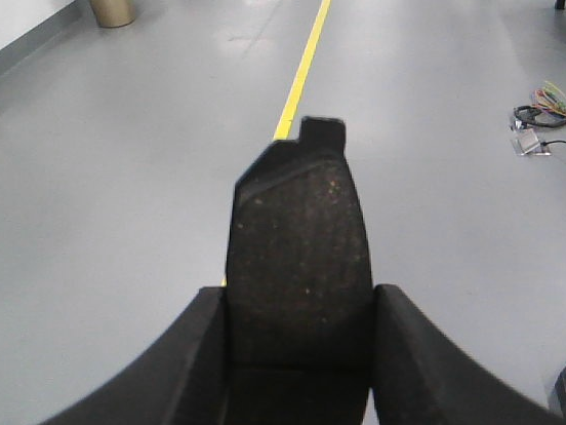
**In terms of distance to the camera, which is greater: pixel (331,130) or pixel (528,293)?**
pixel (528,293)

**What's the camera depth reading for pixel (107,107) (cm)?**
244 cm

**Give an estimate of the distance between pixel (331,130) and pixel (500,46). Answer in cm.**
282 cm

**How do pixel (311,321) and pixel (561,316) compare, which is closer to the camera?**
pixel (311,321)

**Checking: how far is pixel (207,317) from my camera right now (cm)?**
11 cm

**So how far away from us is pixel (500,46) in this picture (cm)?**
258 cm

